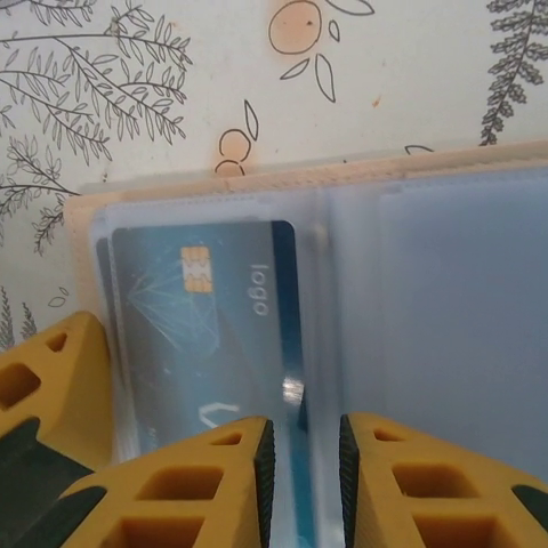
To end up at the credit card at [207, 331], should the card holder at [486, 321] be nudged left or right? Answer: Left
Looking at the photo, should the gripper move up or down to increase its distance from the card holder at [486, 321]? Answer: Down
